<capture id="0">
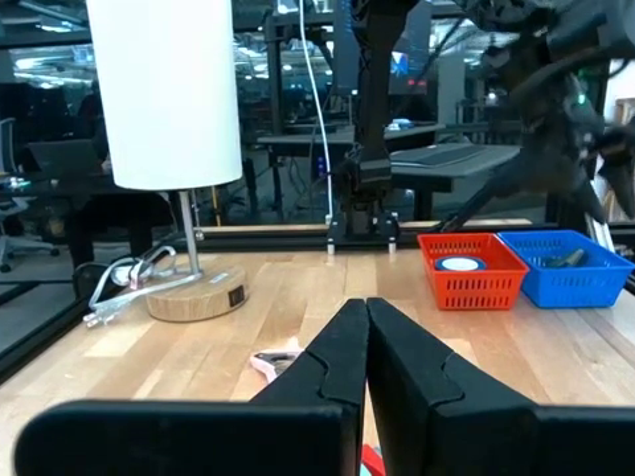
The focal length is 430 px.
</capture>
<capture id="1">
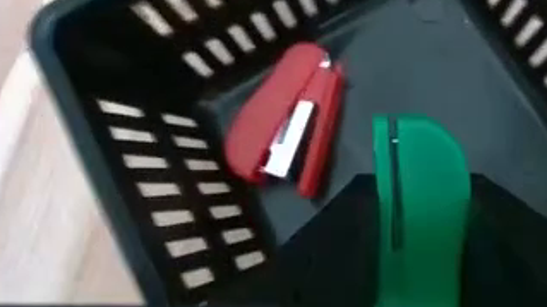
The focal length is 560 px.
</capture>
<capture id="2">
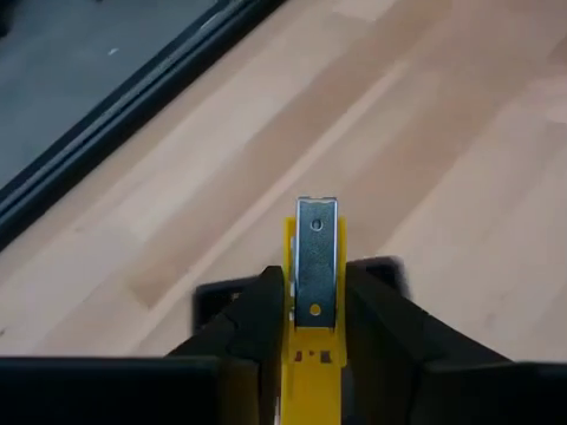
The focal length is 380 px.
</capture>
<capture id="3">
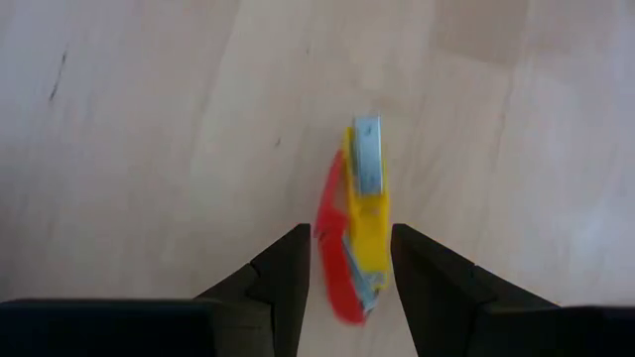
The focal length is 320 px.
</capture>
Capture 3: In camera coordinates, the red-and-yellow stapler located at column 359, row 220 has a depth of 139 mm.
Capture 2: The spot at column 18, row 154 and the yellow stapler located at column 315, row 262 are 1949 mm apart.
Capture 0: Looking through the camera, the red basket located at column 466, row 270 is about 518 mm away.
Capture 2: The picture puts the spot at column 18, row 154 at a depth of 1634 mm.
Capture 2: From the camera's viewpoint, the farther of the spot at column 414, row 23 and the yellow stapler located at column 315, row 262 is the spot at column 414, row 23.
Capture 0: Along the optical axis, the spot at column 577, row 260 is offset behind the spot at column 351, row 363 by 526 mm.
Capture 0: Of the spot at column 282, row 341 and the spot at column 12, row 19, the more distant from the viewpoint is the spot at column 12, row 19.
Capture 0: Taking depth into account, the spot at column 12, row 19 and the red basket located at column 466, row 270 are 4258 mm apart.
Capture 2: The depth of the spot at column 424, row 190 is 269 mm.
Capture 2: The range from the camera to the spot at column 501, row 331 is 219 mm.
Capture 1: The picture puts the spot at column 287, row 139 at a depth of 148 mm.
